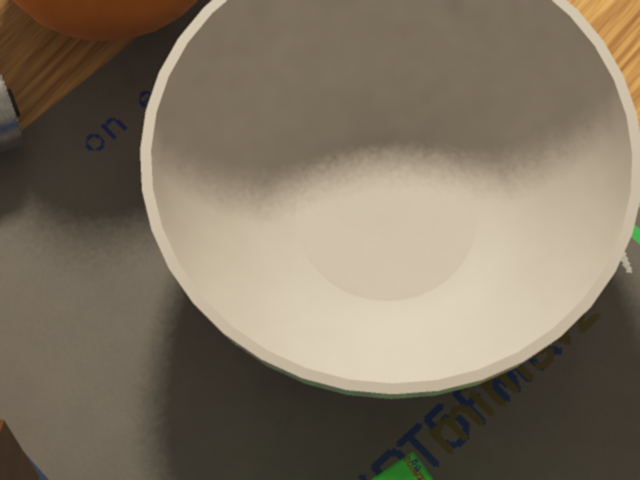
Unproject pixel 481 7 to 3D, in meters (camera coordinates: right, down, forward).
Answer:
(0.048, -0.070, 0.545)

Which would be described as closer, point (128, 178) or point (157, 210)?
point (157, 210)

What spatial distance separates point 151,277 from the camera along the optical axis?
0.551 metres

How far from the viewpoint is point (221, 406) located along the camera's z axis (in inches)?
21.10

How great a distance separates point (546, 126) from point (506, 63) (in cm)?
2.3

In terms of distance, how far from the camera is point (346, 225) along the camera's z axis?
1.811 ft

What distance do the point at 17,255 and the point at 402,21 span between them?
0.137m

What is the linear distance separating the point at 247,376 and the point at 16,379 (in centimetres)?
6.8

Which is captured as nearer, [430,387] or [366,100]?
[430,387]

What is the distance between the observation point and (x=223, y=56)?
0.540 meters

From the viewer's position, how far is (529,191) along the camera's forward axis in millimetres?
550

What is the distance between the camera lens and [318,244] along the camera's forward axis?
55.0 cm

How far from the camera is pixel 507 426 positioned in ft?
1.750

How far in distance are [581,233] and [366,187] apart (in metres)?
0.069

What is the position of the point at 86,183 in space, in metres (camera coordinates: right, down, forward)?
(-0.072, -0.017, 0.562)

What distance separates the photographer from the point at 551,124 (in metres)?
0.546

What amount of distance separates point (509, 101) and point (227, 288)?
105 mm

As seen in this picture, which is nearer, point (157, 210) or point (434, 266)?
point (157, 210)

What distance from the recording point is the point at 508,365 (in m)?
0.486

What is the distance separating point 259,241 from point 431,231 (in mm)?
52

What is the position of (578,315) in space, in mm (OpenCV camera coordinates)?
(70, 20, 491)
